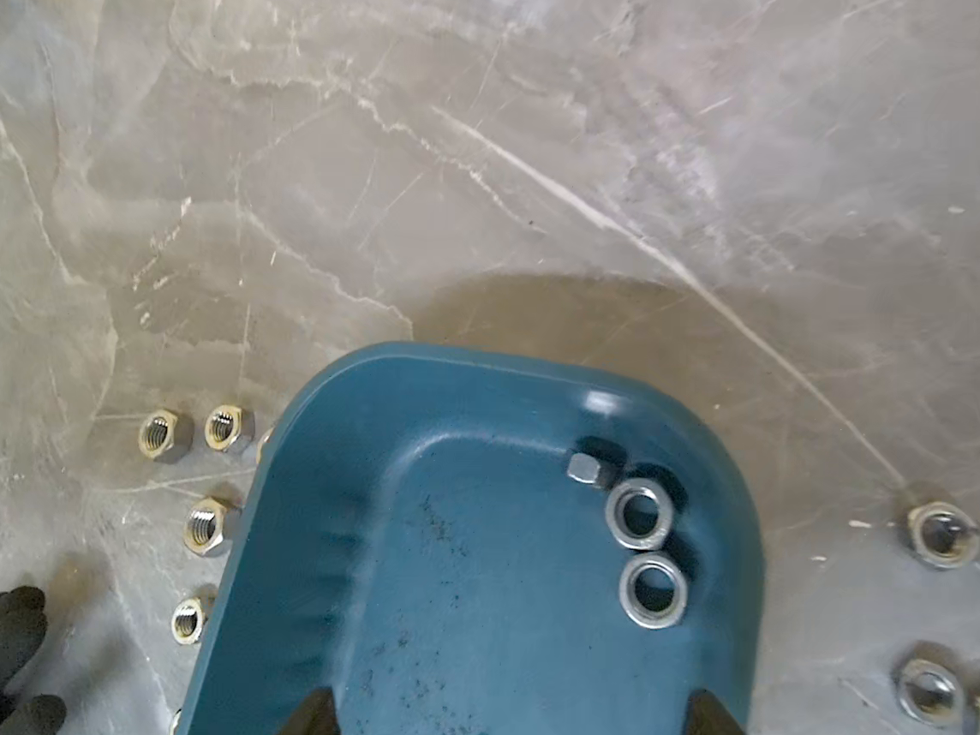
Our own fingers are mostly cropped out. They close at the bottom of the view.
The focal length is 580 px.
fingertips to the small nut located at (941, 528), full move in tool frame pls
0.141 m right; 0.033 m down; 0.087 m forward.
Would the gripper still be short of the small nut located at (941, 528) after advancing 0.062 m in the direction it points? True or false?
True.
